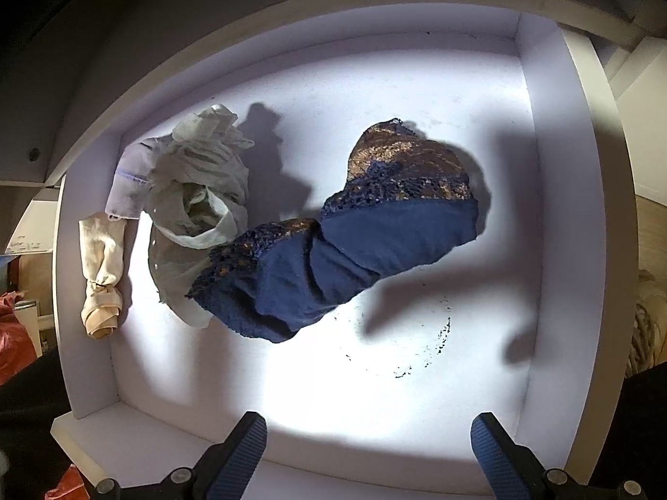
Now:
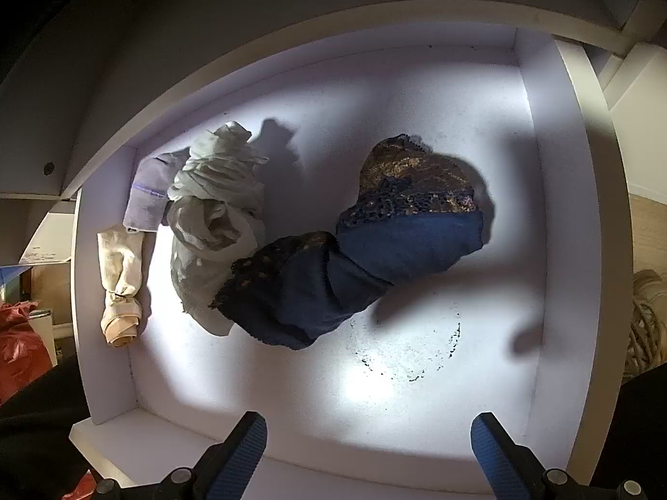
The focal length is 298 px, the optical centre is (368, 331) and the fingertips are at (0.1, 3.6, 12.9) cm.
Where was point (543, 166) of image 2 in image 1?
[541, 156]
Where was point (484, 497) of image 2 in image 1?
[473, 498]
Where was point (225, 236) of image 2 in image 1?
[204, 221]
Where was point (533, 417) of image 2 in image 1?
[525, 418]
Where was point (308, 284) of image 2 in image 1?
[289, 273]
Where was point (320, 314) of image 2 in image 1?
[301, 305]
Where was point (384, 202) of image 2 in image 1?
[373, 186]
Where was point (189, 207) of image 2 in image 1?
[168, 191]
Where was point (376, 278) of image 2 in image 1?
[362, 267]
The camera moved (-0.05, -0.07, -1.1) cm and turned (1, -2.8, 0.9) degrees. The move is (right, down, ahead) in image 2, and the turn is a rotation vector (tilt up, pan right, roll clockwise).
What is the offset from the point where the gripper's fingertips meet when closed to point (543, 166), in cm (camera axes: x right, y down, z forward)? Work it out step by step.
Same point in image 1: (541, 156)
Lens distortion: large, but it has little effect on this depth
Corrected for the turn = (541, 156) rotated by (-1, 2.8, -0.9) degrees = (556, 155)
Disparity in x = 556 - 543 = 13 px
Pixels from centre = 556 - 368 = 188 px
Depth = (focal length × move right - pixels from centre × move ahead) / disparity = (298 × (-0.05) - 188 × (-1.1)) / 13 = (-14.9 - (-206.8)) / 13 = 191.9 / 13 = 14.8 cm
Right of the camera ≈ 11.5 cm
Down from the camera ≈ -10.9 cm
Offset = (right, down, depth) - fingertips = (11.5, -10.9, 14.8) - (0.1, 3.6, 12.9) = (11.4, -14.5, 1.9) cm
Would closing now pinch that exact spot? no
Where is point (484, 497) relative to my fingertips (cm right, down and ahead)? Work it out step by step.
Same point in image 1: (473, 498)
Lens distortion: too large to triangulate
Depth ≈ 19.8 cm
Right of the camera ≈ 9.2 cm
Down from the camera ≈ 13.3 cm
Offset = (right, down, depth) - fingertips = (9.2, 13.3, 19.8) - (0.1, 3.6, 12.9) = (9.1, 9.7, 6.9) cm
Would closing now pinch that exact spot? no
